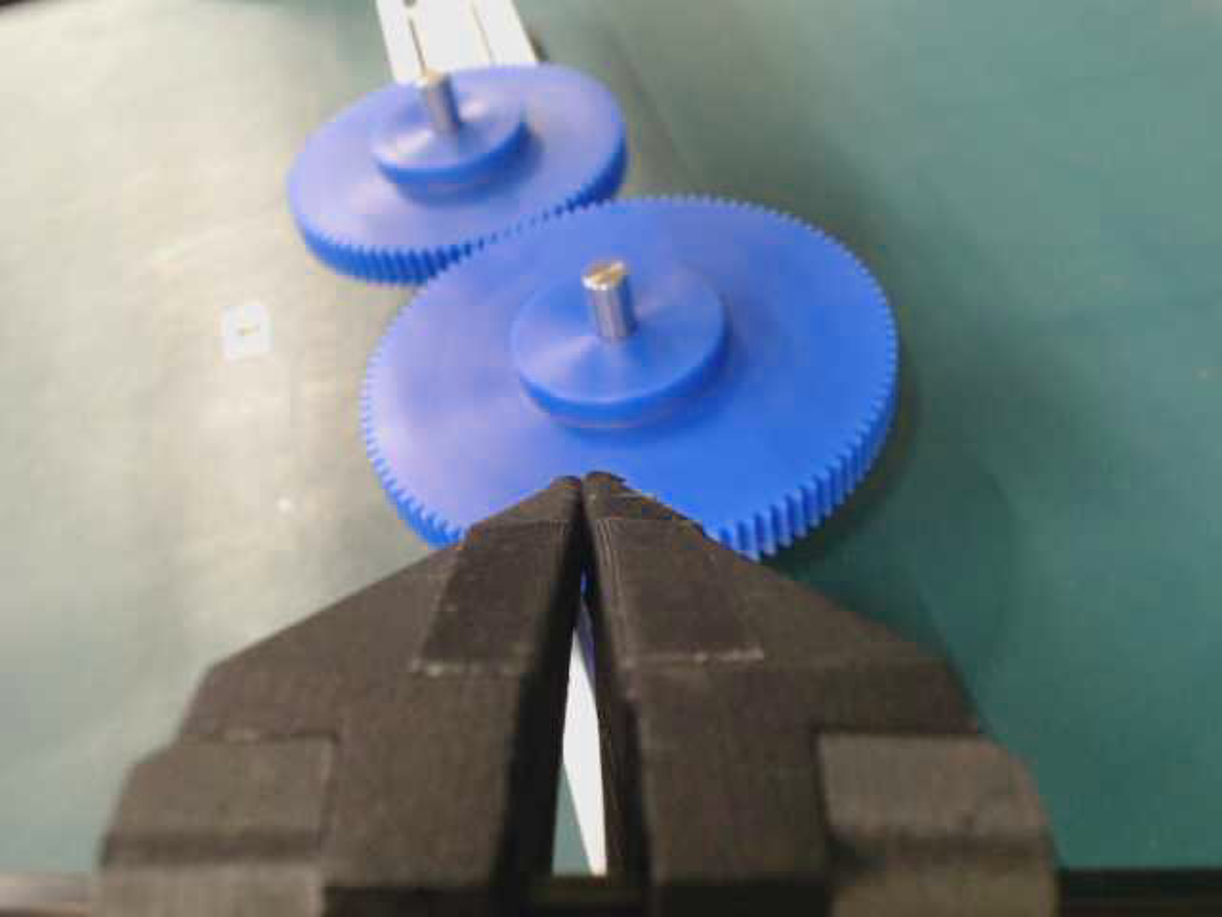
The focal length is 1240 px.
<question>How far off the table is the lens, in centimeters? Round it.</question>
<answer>The lens's height over the table is 28 centimeters.</answer>
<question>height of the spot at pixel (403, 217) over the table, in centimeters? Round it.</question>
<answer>The spot at pixel (403, 217) is 5 centimeters above the table.</answer>
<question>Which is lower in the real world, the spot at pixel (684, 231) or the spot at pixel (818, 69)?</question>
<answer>Of the spot at pixel (684, 231) and the spot at pixel (818, 69), the spot at pixel (818, 69) is lower.</answer>
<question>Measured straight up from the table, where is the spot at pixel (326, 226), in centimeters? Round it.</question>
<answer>The spot at pixel (326, 226) is 5 centimeters above the table.</answer>
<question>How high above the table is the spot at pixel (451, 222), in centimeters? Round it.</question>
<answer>Measured up from the table, the spot at pixel (451, 222) is at 5 centimeters.</answer>
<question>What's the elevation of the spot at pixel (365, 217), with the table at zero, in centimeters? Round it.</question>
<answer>Relative to the table, the height of the spot at pixel (365, 217) is 5 centimeters.</answer>
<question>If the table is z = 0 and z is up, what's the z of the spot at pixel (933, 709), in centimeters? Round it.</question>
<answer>Relative to the table, the height of the spot at pixel (933, 709) is 21 centimeters.</answer>
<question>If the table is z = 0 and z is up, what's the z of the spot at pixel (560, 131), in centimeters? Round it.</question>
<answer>The spot at pixel (560, 131) is 5 centimeters above the table.</answer>
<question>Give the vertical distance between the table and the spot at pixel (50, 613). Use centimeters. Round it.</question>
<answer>Relative to the table, the height of the spot at pixel (50, 613) is 0 centimeters.</answer>
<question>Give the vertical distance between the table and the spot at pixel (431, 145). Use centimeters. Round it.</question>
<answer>The spot at pixel (431, 145) is 6 centimeters above the table.</answer>
